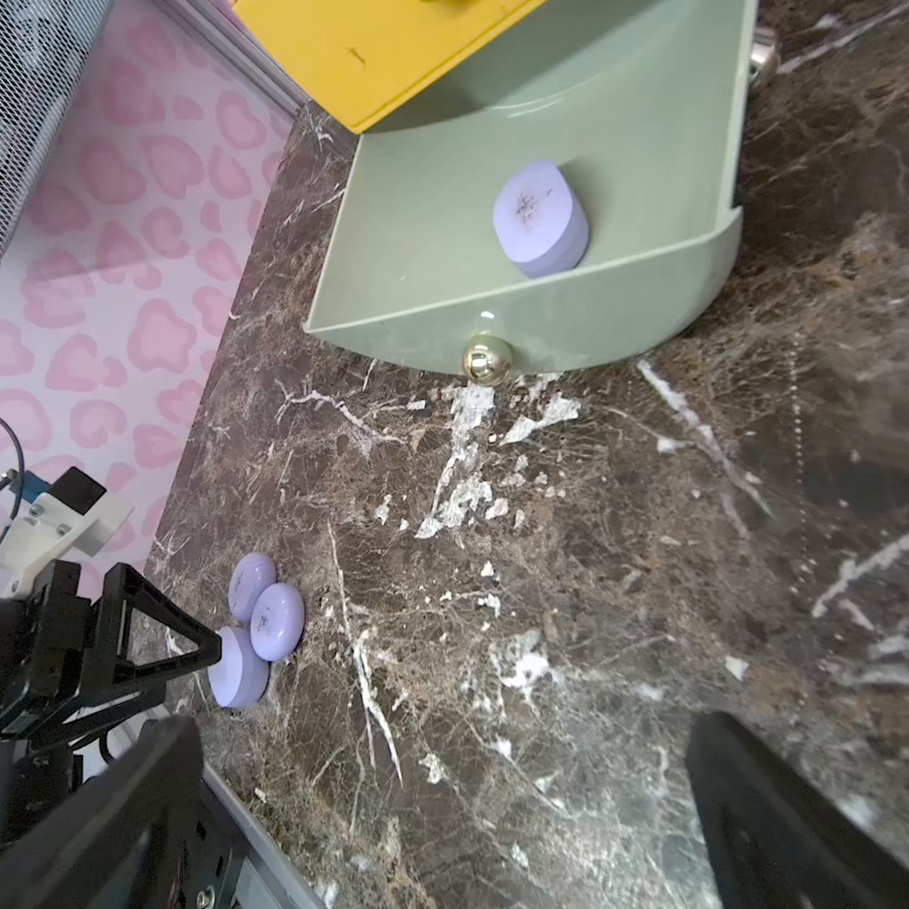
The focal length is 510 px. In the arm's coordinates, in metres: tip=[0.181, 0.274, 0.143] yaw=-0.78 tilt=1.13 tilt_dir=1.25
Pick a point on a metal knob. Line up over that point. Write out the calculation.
Metal knob: at (490, 354)
Going straight down, the gripper lands at: (698, 747)
Error right in the image ≈ -0.035 m
Error up in the image ≈ 0.144 m
Image right, in the arm's axes = (cos(yaw), sin(yaw)) = (cos(-0.78), sin(-0.78)) = (0.711, -0.703)
Image up, in the arm's axes = (-sin(yaw), cos(yaw)) = (0.703, 0.711)
Move = error right · image right + error up · image up = -0.035 · (0.711, -0.703) + 0.144 · (0.703, 0.711) = (0.076, 0.127) m
Goal = tip + move = (0.181, 0.274) + (0.076, 0.127) = (0.257, 0.401) m
Distance to move = √(0.076² + 0.127²) = 0.148 m
Lined up to begin with (within 0.02 m)? 0.148 ≥ 0.02, so no
